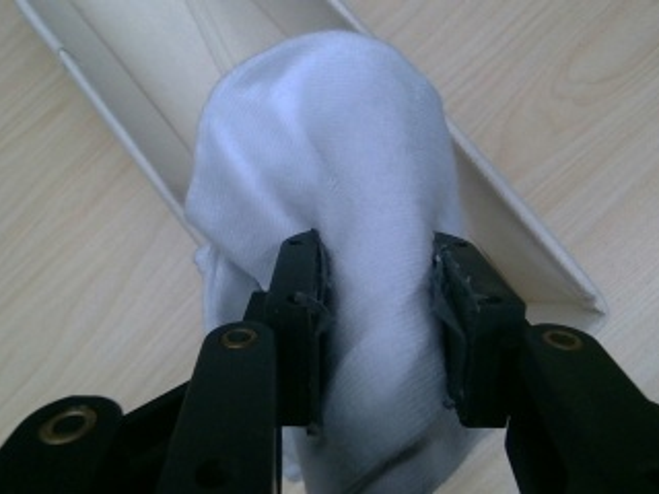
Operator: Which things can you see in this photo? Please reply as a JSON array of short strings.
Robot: ["white sock-like cloth", "black gripper jaws", "open white box", "light wood-grain surface"]
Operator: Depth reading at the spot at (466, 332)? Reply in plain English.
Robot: The distance between the lens and the spot at (466, 332) is 7.9cm.
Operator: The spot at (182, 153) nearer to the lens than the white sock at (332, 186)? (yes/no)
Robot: no
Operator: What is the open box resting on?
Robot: The open box is resting on a light surface with a wood-grain pattern.
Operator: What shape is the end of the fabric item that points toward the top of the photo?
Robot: It is rounded, like a smooth dome.
